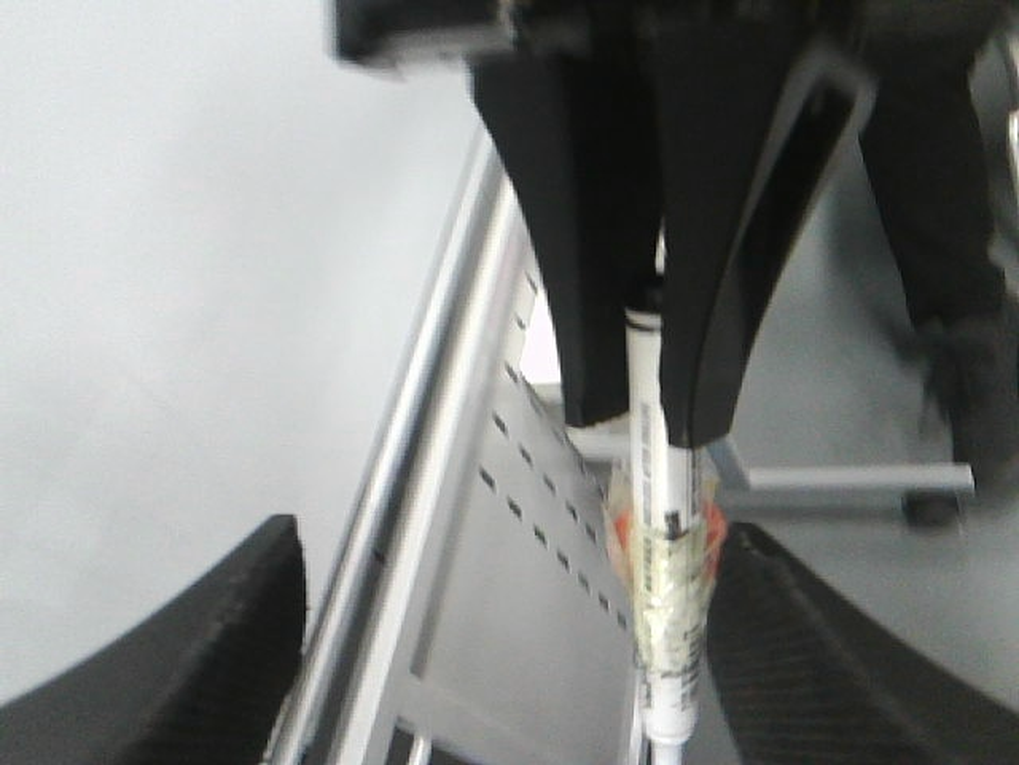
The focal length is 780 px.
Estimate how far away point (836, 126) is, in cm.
14.6
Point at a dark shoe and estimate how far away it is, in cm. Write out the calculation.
Position in the image: (975, 375)
Opposite edges: (975, 317), (975, 483)
Apparent size = 483 - 317 = 166 px
Actual size ≈ 21.4 cm
Distance = focal length * actual size / apparent size = 780 * 21.4 / 166 = 100.6 cm
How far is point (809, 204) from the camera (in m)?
0.150
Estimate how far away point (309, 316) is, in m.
0.362
